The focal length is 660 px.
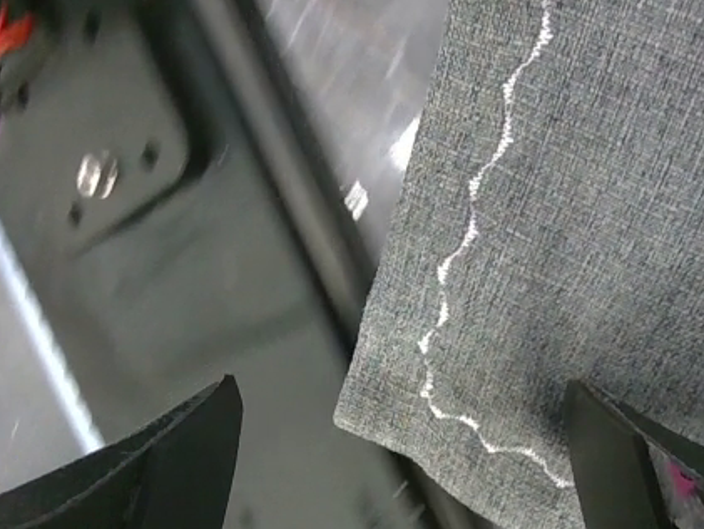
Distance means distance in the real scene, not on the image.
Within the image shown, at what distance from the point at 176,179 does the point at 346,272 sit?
0.190ft

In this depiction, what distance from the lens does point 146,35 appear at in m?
0.193

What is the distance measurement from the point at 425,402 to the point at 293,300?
0.156ft

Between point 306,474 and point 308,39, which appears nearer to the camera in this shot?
point 308,39

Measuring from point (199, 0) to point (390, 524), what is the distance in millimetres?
157

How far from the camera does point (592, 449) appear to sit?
122 millimetres

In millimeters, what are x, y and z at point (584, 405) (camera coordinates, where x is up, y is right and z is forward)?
(-29, 48, 130)

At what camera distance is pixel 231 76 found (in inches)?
7.41

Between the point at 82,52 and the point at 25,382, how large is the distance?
0.135 metres

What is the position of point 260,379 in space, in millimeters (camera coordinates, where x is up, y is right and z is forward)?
(-35, -28, 200)

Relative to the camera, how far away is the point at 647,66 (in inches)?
5.09

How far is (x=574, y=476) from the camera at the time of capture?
0.453 ft

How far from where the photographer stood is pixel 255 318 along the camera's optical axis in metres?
0.196

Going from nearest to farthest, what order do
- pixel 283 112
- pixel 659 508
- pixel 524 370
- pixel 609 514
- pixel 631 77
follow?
pixel 659 508 < pixel 609 514 < pixel 631 77 < pixel 524 370 < pixel 283 112

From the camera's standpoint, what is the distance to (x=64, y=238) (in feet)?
0.742

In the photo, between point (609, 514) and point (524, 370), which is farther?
point (524, 370)

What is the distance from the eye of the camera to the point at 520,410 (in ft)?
0.515

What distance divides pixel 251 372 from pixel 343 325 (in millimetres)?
37

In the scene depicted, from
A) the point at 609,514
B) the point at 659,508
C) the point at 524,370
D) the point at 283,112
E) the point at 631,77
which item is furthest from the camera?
the point at 283,112

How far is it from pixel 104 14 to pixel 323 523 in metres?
0.162

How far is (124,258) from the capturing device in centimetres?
22.1

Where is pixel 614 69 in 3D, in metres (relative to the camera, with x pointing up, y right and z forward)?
(0.040, 0.054, 0.133)

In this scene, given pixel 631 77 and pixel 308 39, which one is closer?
pixel 631 77
